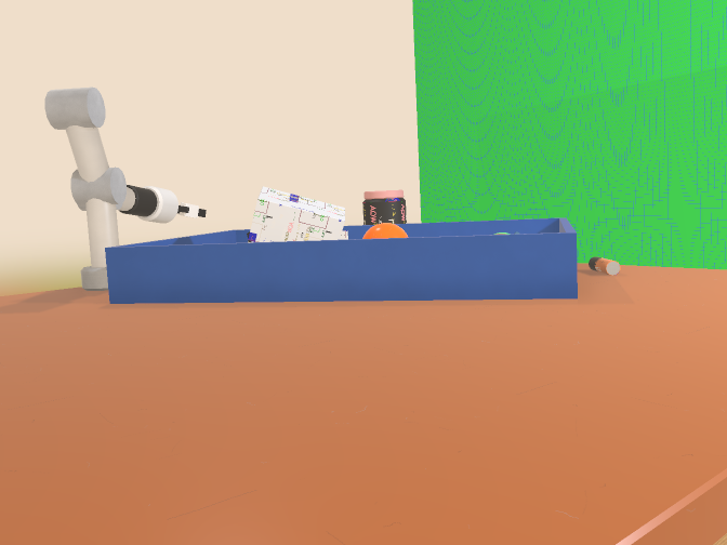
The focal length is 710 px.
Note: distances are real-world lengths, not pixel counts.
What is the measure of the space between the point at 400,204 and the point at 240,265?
0.508 metres

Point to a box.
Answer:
(294,218)

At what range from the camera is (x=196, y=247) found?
0.914 meters

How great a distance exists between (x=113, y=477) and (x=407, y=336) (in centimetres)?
34.0

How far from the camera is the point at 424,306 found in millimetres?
804

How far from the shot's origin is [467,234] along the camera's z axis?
47.81 inches

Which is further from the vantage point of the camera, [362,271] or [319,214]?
[319,214]

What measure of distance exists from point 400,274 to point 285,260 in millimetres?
147

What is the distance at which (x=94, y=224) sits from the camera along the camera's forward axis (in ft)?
3.643

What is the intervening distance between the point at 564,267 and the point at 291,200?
0.410 metres

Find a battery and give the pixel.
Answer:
(604, 266)

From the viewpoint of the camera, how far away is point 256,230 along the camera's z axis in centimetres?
101.2

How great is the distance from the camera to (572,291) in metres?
0.806

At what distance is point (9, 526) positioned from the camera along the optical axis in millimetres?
295

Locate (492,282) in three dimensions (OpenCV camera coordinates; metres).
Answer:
(0.150, 0.012, 0.827)

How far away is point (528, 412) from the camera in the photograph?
407mm

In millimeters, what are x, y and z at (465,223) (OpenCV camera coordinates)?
(174, -84, 1213)

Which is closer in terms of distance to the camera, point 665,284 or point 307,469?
point 307,469

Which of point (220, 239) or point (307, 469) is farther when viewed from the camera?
point (220, 239)
